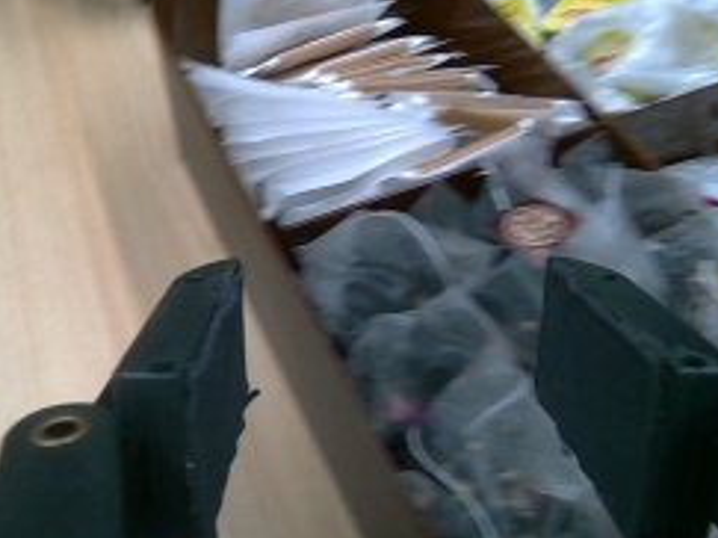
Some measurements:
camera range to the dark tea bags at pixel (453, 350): 16.2 centimeters
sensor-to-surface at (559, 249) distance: 17.5 centimeters
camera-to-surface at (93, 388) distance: 20.1 centimeters
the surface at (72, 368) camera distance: 20.4 centimeters
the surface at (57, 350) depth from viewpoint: 20.7 centimeters
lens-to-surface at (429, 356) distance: 16.2 centimeters
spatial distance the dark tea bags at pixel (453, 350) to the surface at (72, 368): 12.4 centimeters
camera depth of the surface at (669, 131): 24.0 centimeters
